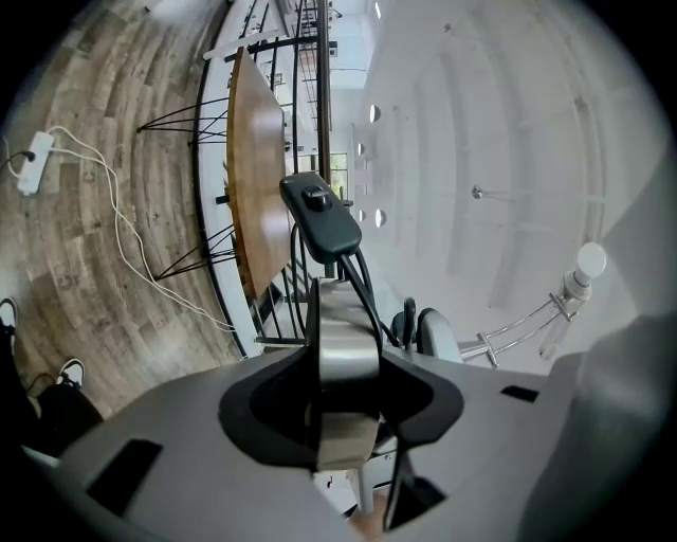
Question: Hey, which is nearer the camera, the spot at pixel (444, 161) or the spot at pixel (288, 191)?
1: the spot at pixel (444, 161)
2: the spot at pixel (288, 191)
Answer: 2: the spot at pixel (288, 191)

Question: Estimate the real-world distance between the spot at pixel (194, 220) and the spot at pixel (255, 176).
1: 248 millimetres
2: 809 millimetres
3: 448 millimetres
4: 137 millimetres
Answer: 2: 809 millimetres

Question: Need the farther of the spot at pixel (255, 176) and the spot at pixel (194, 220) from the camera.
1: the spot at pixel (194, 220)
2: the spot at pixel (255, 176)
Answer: 1: the spot at pixel (194, 220)

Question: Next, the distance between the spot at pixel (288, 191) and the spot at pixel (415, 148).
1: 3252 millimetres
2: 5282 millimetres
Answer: 2: 5282 millimetres

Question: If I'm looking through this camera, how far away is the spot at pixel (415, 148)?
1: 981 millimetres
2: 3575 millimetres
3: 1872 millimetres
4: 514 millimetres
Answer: 2: 3575 millimetres

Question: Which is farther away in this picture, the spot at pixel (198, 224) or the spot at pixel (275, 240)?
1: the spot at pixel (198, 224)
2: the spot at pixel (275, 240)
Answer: 1: the spot at pixel (198, 224)

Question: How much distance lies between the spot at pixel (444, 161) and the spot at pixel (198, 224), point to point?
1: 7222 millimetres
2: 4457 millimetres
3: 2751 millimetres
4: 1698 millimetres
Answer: 2: 4457 millimetres

